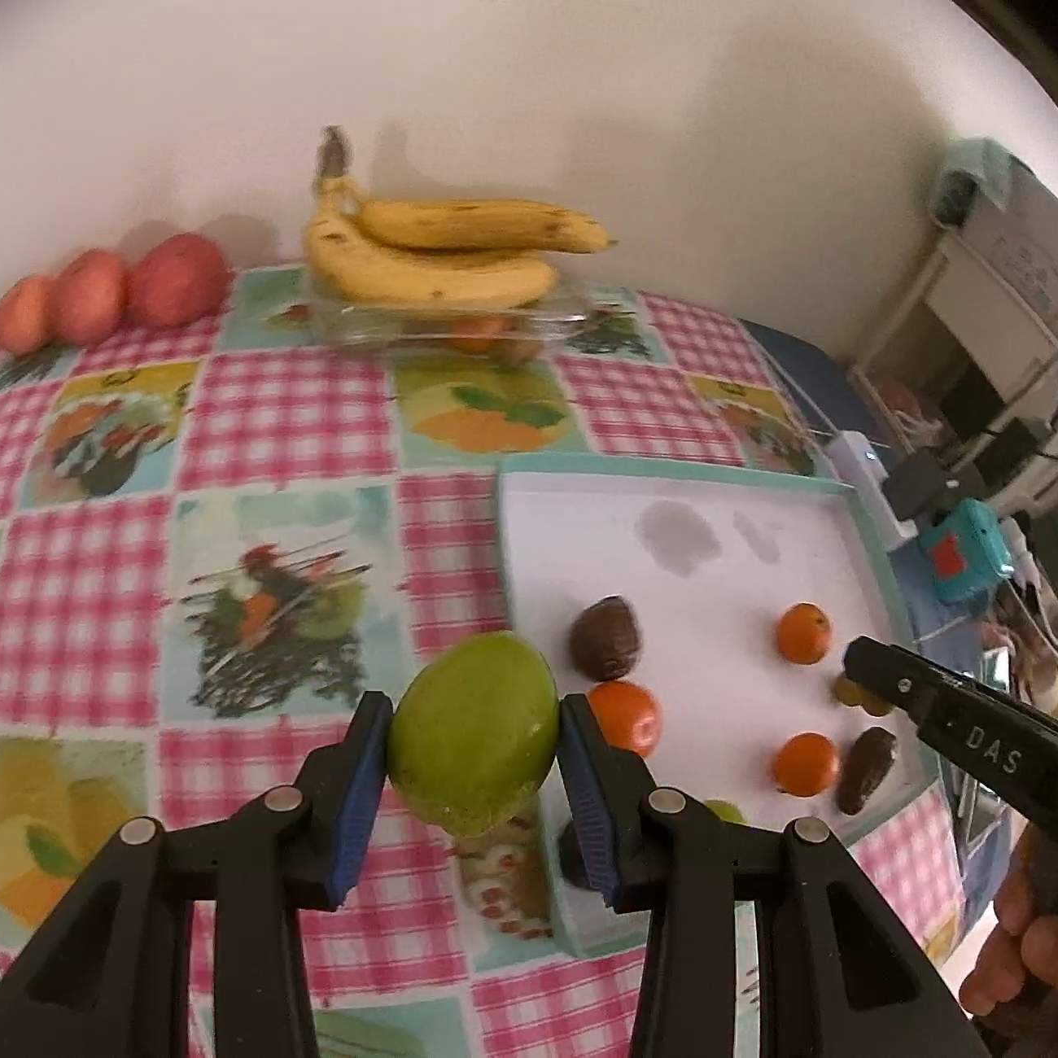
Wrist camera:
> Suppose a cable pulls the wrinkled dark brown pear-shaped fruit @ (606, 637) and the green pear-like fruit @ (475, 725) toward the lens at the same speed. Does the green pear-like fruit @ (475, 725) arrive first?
Yes
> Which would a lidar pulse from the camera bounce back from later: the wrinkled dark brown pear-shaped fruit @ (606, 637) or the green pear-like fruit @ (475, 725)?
The wrinkled dark brown pear-shaped fruit
